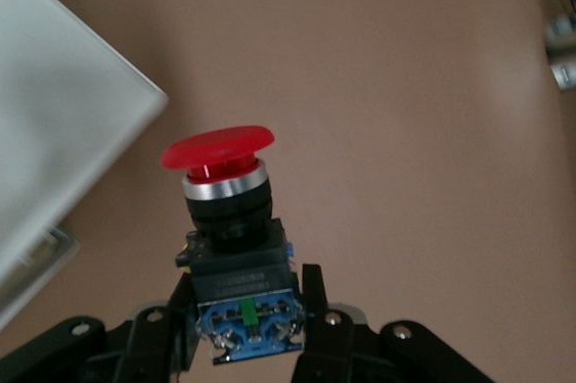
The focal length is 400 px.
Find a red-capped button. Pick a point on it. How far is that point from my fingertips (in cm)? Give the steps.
Where the fingertips would meet: pixel (256, 287), depth ~ 16.4 cm
Red-capped button: pixel (220, 154), depth ~ 13.2 cm
Ahead = object depth - fingertip depth = 13.2 - 16.4 = -3.2 cm
Right of the fingertips ~ -1.0 cm
Down from the fingertips ~ -5.6 cm
Distance = sqrt(ahead**2 + right**2 + down**2) = sqrt((-3.2)**2 + (-1.0)**2 + (-5.6)**2) = 6.5 cm
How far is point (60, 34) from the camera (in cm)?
25.5
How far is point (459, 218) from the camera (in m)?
0.464
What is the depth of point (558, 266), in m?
0.488
